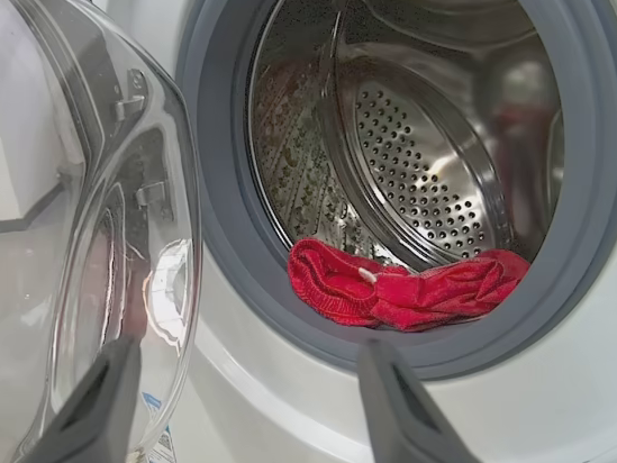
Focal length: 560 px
[request] Estimate the depth separation of the surface at (492,117) relative to the clothes @ (400,288). I need it in inches. Just the number.
[reply] 8.8
[request] In this picture, how far from the camera is the surface at (442,348)? I need it in inches. Just the number.
[reply] 14.9
[request] Let me know the depth of the surface at (584,37). I need it in inches. Just the number.
[reply] 11.0
[request] i need the depth for the surface at (451,144)
I need it in inches. Just the number.
[reply] 28.2
